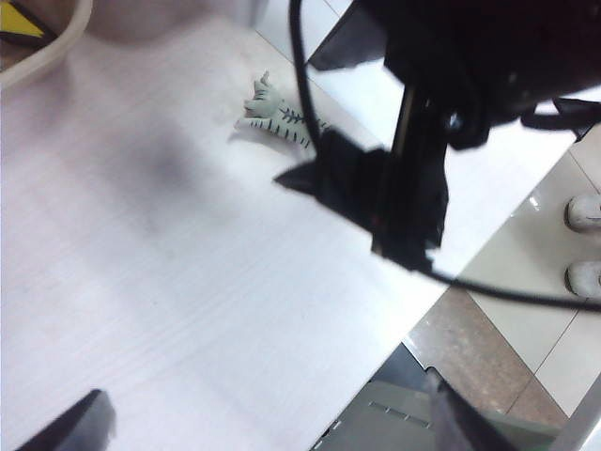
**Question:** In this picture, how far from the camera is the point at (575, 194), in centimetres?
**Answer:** 134.3 cm

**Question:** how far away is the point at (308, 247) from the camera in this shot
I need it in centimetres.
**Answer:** 26.1 cm

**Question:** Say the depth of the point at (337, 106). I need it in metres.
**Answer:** 0.279 m

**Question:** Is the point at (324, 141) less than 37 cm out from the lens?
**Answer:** yes

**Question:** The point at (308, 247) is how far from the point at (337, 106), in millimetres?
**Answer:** 95 mm

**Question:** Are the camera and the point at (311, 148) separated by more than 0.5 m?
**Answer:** no

